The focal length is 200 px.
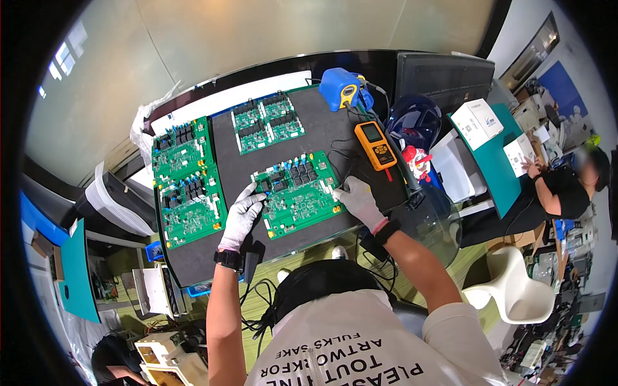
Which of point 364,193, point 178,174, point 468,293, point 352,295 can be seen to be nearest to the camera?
point 352,295

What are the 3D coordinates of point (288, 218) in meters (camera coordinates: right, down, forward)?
(-0.081, 0.054, 0.453)

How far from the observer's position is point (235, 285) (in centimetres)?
33.0

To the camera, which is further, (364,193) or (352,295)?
(364,193)

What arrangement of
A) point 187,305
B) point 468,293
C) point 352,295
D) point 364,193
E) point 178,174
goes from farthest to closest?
point 468,293 → point 187,305 → point 178,174 → point 364,193 → point 352,295

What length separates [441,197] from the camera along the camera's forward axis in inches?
40.81

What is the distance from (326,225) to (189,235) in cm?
34.9

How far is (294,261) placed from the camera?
1244mm

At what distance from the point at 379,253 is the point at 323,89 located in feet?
1.627

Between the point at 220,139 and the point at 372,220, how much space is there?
0.465m

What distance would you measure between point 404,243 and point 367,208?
102 mm

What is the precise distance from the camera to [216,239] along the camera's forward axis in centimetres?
42.4

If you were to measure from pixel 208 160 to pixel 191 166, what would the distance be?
0.053m

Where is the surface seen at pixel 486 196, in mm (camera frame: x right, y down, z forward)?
(1394, 4, 1266)

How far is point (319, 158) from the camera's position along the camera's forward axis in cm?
51.2

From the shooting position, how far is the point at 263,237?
1.428ft

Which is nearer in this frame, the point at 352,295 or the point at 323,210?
the point at 352,295

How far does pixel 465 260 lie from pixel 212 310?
68.03 inches

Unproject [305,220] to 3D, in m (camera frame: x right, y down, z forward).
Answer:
(-0.042, 0.058, 0.458)

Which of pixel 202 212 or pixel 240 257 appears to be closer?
pixel 240 257

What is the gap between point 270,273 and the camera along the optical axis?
1162 mm

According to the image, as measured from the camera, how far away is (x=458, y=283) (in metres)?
1.226

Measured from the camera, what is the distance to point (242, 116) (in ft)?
1.726
